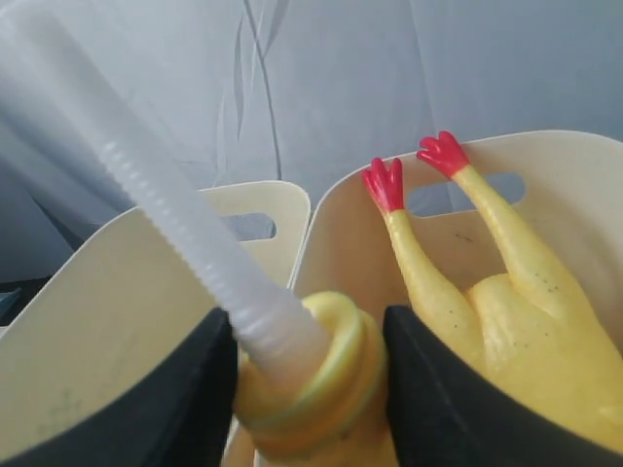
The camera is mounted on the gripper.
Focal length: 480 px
Input: Is the point at (x=291, y=197) nearer to the camera than the white ribbed tube near (x=184, y=234), or the other way round?
Output: The white ribbed tube near (x=184, y=234) is closer.
Input: Relative to the camera, is the point at (x=339, y=177) farther off than the chicken near (x=321, y=398)? True or false?
Output: true
Input: Q: distance between the chicken near (x=321, y=398) and the white ribbed tube near (x=184, y=234)?
Output: That's roughly 43 mm.
Input: What's the depth of the point at (x=315, y=93) in this frame?
Output: The point at (x=315, y=93) sits about 464 mm away.
Input: Find the distance between the point at (x=258, y=70) and the camera.
Output: The point at (x=258, y=70) sits about 460 mm away.
